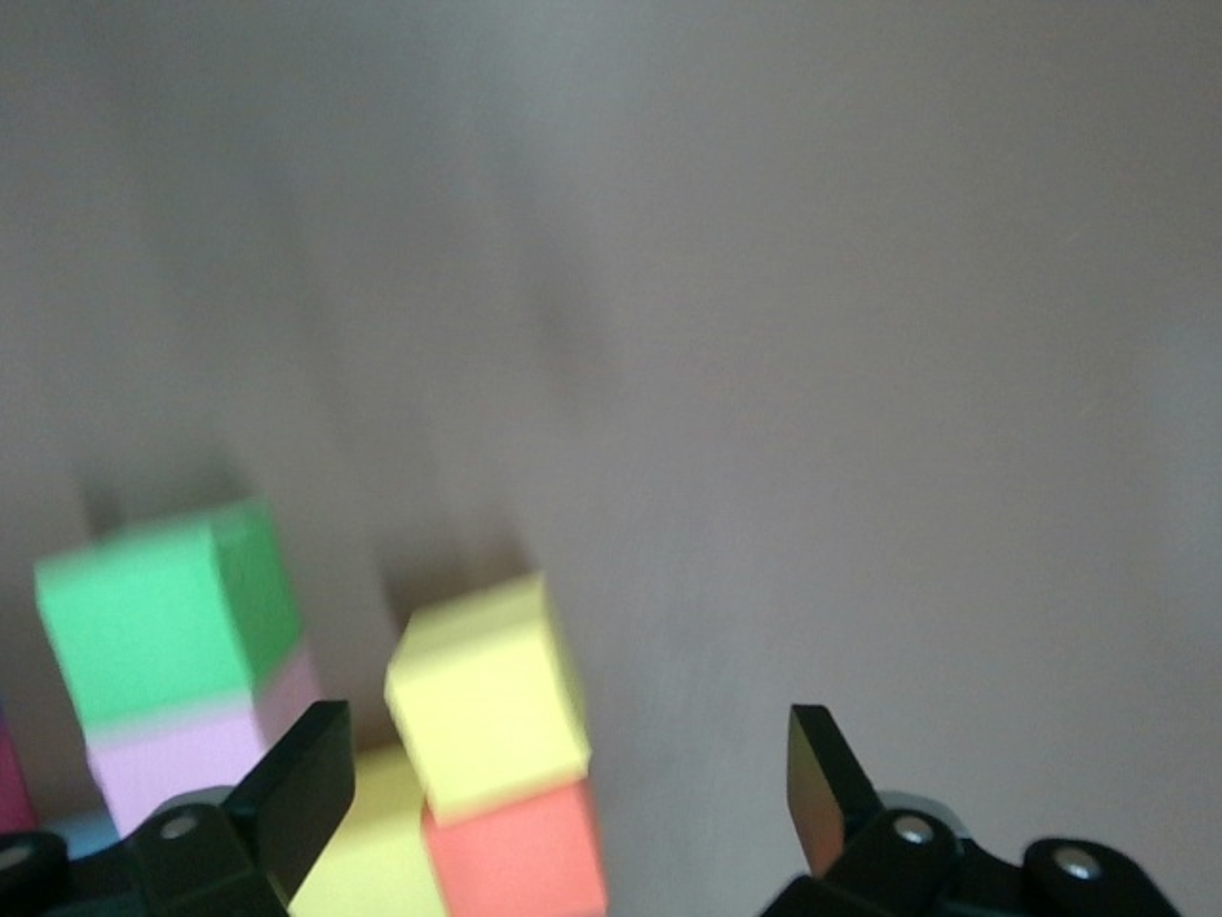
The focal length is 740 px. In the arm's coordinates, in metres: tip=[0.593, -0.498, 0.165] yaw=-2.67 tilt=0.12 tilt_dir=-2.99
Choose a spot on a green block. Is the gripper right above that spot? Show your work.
Green block: pixel (172, 612)
Going straight down, the gripper lands at: (552, 558)
Error right in the picture ~ -0.135 m
Error up in the picture ~ 0.002 m
Picture right, in the arm's axes = (cos(yaw), sin(yaw)) = (cos(-2.67), sin(-2.67)) = (-0.891, -0.454)
Picture up, in the arm's axes = (-sin(yaw), cos(yaw)) = (0.454, -0.891)
Move = error right * picture right + error up * picture up = -0.135 * (-0.891, -0.454) + 0.002 * (0.454, -0.891) = (0.121, 0.060) m
New position = tip + move = (0.593, -0.498) + (0.121, 0.060) = (0.714, -0.438) m
Distance to move = sqrt(0.121**2 + 0.060**2) = 0.135 m
Lined up (within 0.02 m)? 0.135 >= 0.02, so no
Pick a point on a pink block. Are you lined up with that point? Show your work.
Pink block: pixel (159, 759)
Going straight down, the gripper lands at: (552, 558)
Error right in the picture ~ -0.145 m
Error up in the picture ~ -0.053 m
Picture right, in the arm's axes = (cos(yaw), sin(yaw)) = (cos(-2.67), sin(-2.67)) = (-0.891, -0.454)
Picture up, in the arm's axes = (-sin(yaw), cos(yaw)) = (0.454, -0.891)
Move = error right * picture right + error up * picture up = -0.145 * (-0.891, -0.454) + (-0.053) * (0.454, -0.891) = (0.105, 0.113) m
New position = tip + move = (0.593, -0.498) + (0.105, 0.113) = (0.698, -0.385) m
Distance to move = sqrt(0.105**2 + 0.113**2) = 0.154 m
Lined up (within 0.02 m)? 0.154 >= 0.02, so no
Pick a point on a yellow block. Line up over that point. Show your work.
Yellow block: pixel (375, 868)
Going straight down, the gripper lands at: (552, 558)
Error right in the picture ~ -0.072 m
Error up in the picture ~ -0.104 m
Picture right, in the arm's axes = (cos(yaw), sin(yaw)) = (cos(-2.67), sin(-2.67)) = (-0.891, -0.454)
Picture up, in the arm's axes = (-sin(yaw), cos(yaw)) = (0.454, -0.891)
Move = error right * picture right + error up * picture up = -0.072 * (-0.891, -0.454) + (-0.104) * (0.454, -0.891) = (0.017, 0.125) m
New position = tip + move = (0.593, -0.498) + (0.017, 0.125) = (0.610, -0.373) m
Distance to move = sqrt(0.017**2 + 0.125**2) = 0.126 m
Lined up to begin with (within 0.02 m)? 0.126 >= 0.02, so no
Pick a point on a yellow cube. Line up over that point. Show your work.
Yellow cube: pixel (482, 679)
Going straight down, the gripper lands at: (552, 558)
Error right in the picture ~ -0.027 m
Error up in the picture ~ -0.025 m
Picture right, in the arm's axes = (cos(yaw), sin(yaw)) = (cos(-2.67), sin(-2.67)) = (-0.891, -0.454)
Picture up, in the arm's axes = (-sin(yaw), cos(yaw)) = (0.454, -0.891)
Move = error right * picture right + error up * picture up = -0.027 * (-0.891, -0.454) + (-0.025) * (0.454, -0.891) = (0.013, 0.035) m
New position = tip + move = (0.593, -0.498) + (0.013, 0.035) = (0.606, -0.463) m
Distance to move = sqrt(0.013**2 + 0.035**2) = 0.037 m
Lined up to begin with (within 0.02 m)? 0.037 >= 0.02, so no
